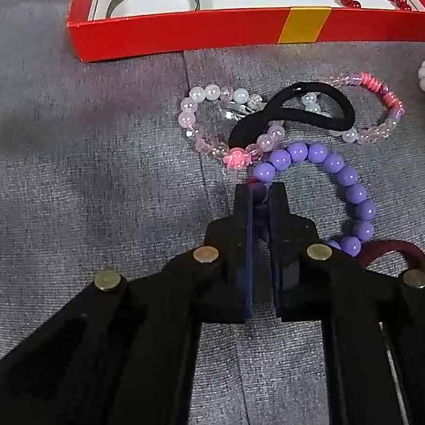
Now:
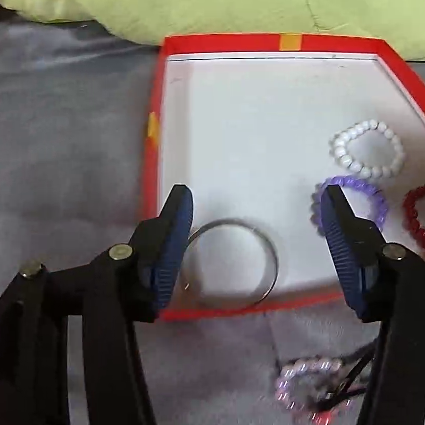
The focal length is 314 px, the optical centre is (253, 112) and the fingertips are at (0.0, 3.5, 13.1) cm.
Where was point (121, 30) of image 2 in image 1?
out of view
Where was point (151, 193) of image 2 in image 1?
out of view
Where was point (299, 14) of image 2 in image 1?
out of view
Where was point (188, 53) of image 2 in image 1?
out of view
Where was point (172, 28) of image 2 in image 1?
out of view
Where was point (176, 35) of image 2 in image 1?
out of view
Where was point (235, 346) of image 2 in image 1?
[147, 76]
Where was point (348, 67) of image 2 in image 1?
out of view
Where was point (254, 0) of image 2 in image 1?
out of view
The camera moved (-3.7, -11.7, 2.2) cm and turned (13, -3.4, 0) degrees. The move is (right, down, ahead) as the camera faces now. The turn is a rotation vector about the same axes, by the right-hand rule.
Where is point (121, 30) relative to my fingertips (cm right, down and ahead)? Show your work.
In image 1: out of view, so can't triangulate
Estimated depth ≈ 31.6 cm
Right of the camera ≈ -14.6 cm
Down from the camera ≈ -9.0 cm
From the fingertips = (right, down, depth) - fingertips = (-14.6, -9.0, 31.6) - (0.0, 3.5, 13.1) = (-14.6, -12.5, 18.5) cm
Between the fingers? no
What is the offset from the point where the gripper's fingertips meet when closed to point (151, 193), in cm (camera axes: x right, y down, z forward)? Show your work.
In image 1: out of view, so can't triangulate
Estimated depth ≈ 19.7 cm
Right of the camera ≈ -6.8 cm
Down from the camera ≈ 5.4 cm
From the fingertips = (right, down, depth) - fingertips = (-6.8, 5.4, 19.7) - (0.0, 3.5, 13.1) = (-6.8, 1.9, 6.6) cm
Between the fingers? no
